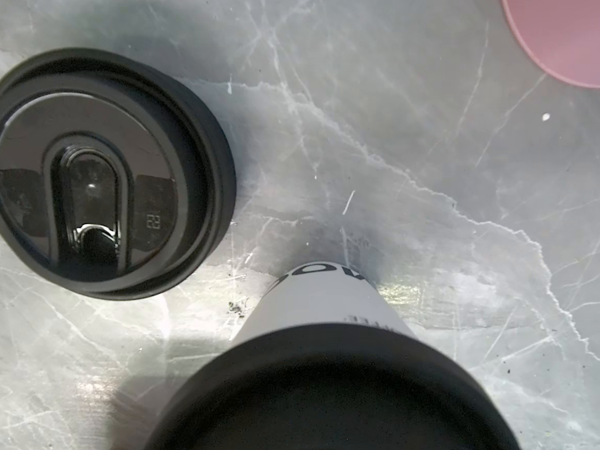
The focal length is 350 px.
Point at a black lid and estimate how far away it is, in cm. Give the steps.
Pixel: (103, 156)
Opposite edges: (54, 282), (149, 67)
Size in pixels = √((149 − 54)² + (282 − 67)²) = 235 px
Physical size ≈ 8.2 cm
Depth = focal length × physical size / size in pixels = 350 × 8.2 / 235 = 12.2 cm
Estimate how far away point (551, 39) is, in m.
0.142
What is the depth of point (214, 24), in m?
0.147
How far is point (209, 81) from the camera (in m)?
0.152
